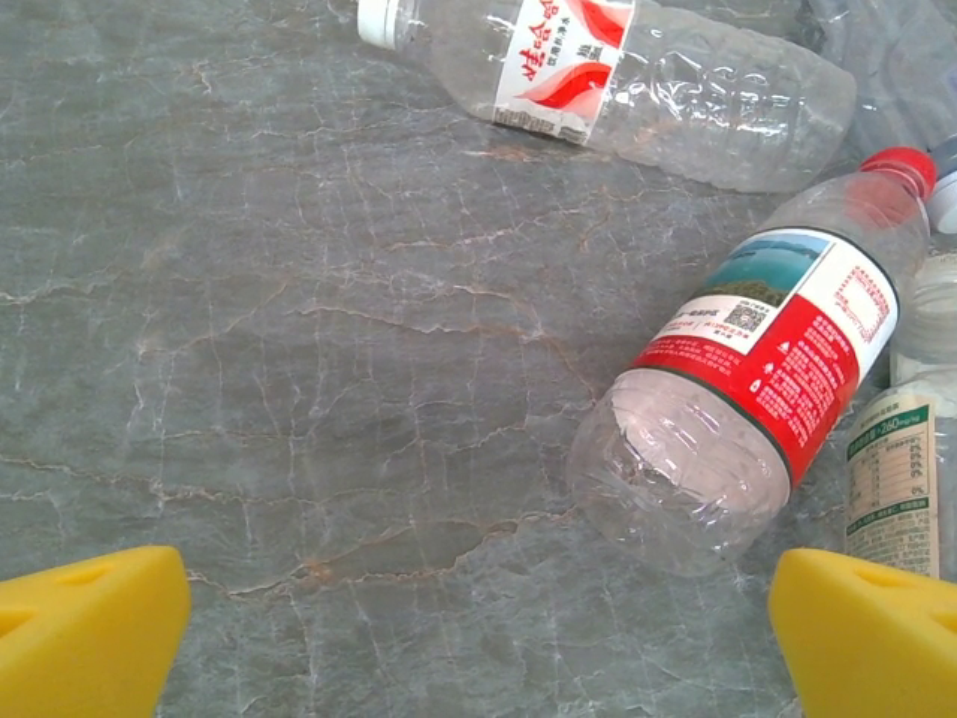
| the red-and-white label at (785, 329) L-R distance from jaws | right: 9.9 centimetres |
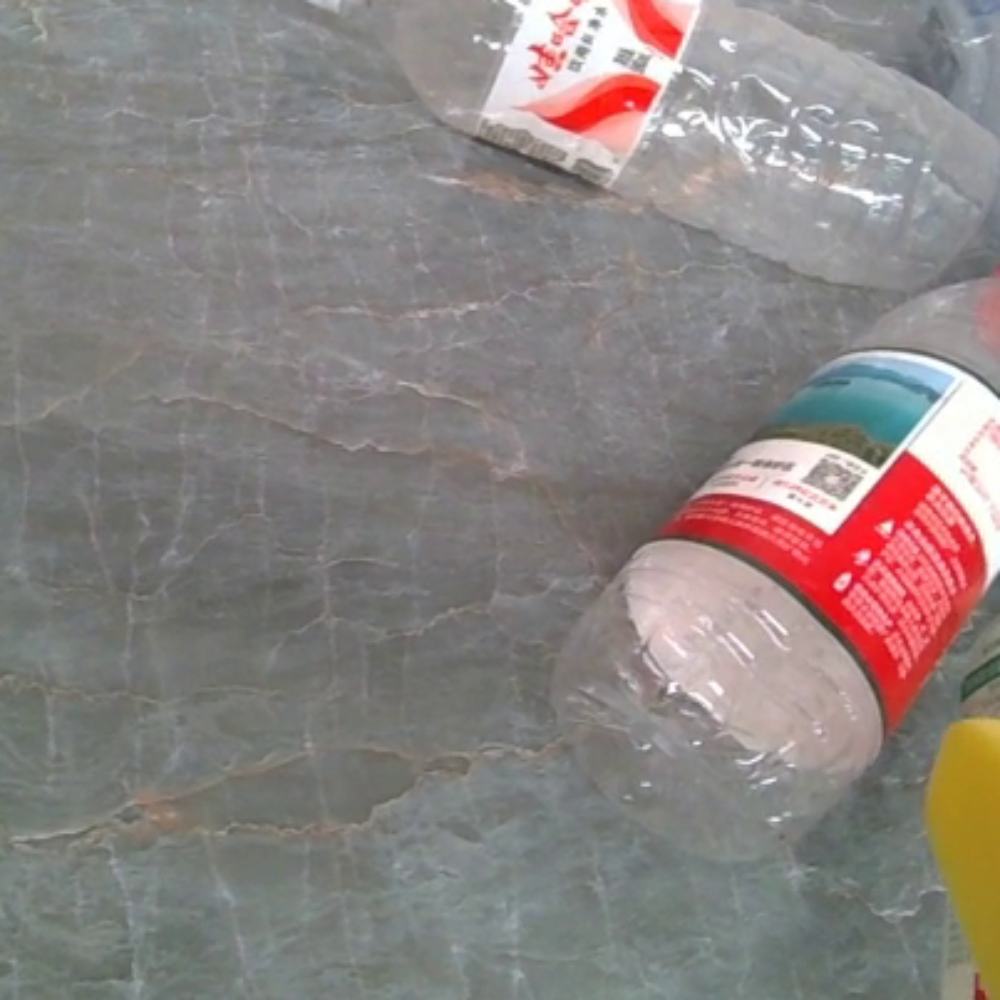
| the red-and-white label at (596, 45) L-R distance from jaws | right: 4.2 centimetres |
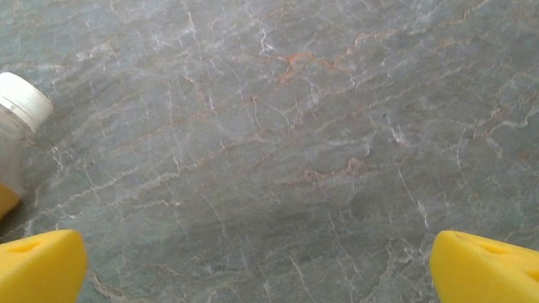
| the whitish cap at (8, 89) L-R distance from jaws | left: 12.1 centimetres |
